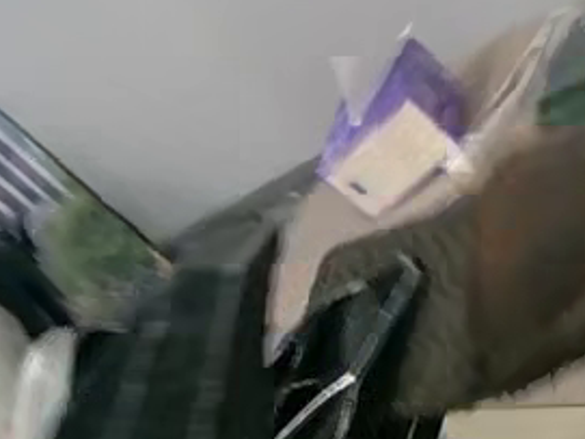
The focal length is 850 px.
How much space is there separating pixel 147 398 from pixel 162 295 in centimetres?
1.3

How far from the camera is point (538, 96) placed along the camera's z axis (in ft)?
1.919

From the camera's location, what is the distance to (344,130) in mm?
637

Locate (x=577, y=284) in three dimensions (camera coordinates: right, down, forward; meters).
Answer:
(0.030, 0.007, 0.087)

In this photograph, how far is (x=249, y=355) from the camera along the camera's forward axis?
7.9 centimetres

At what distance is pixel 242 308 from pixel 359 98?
0.570 m

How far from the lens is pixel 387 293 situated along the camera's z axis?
119mm

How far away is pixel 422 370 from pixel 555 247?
27mm

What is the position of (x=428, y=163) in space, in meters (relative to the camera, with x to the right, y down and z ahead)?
(0.100, -0.041, 0.615)

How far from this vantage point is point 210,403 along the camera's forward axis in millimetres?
67

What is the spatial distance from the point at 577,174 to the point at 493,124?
521 mm

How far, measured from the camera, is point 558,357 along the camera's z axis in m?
0.092

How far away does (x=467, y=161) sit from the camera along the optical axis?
58.4 centimetres

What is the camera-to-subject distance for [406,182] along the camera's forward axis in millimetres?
627

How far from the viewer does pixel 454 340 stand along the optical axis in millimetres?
105

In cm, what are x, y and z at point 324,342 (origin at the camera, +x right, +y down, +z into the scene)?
(0.5, 1.8, 12.5)
